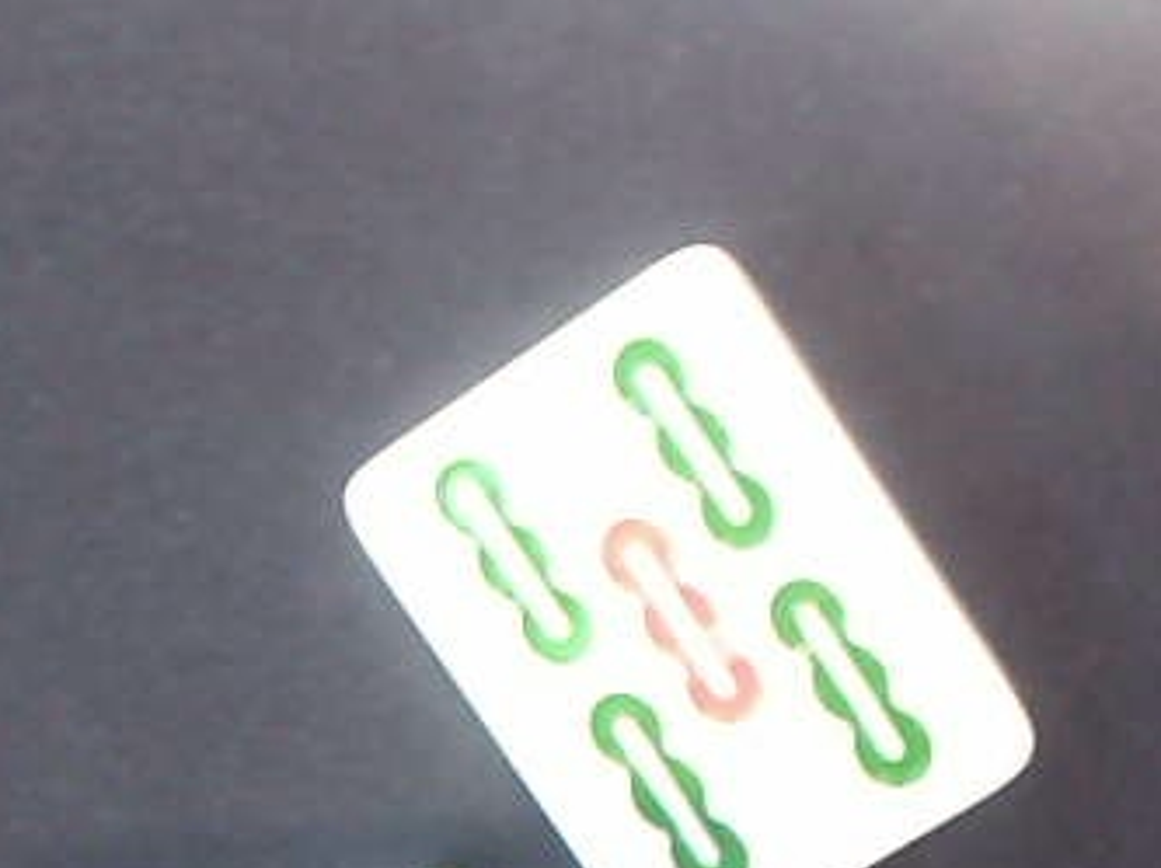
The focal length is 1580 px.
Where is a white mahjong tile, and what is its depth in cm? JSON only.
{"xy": [643, 545], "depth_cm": 11.3}
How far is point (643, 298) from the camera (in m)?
0.111
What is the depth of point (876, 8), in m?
0.126
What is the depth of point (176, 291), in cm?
13.6
